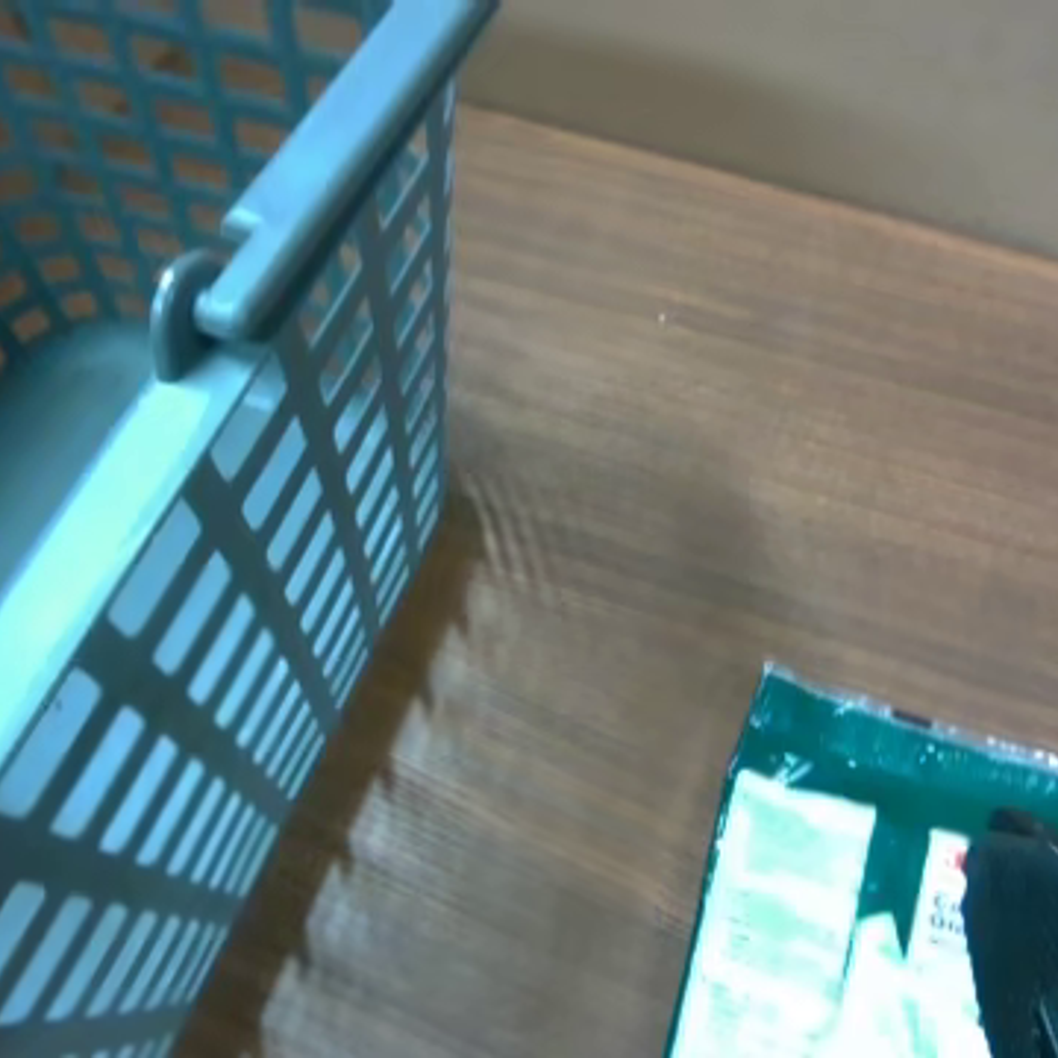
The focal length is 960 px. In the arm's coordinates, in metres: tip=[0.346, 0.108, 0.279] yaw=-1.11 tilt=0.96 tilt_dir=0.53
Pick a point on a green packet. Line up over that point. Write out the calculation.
Green packet: at (862, 792)
Going straight down, the gripper lands at: (540, 1000)
Offset right in the image: about 0.125 m
Offset up in the image: about 0.071 m
Image right, in the arm's axes = (cos(yaw), sin(yaw)) = (cos(-1.11), sin(-1.11)) = (0.445, -0.896)
Image up, in the arm's axes = (-sin(yaw), cos(yaw)) = (0.896, 0.445)
Move = offset right * image right + offset up * image up = 0.125 * (0.445, -0.896) + 0.071 * (0.896, 0.445) = (0.119, -0.080) m
Goal = tip + move = (0.346, 0.108) + (0.119, -0.080) = (0.465, 0.028) m
Length of the move = sqrt(0.119^2 + (-0.080)^2) = 0.143 m
Lined up before the move (within 0.02 m)? 0.143 >= 0.02, so no
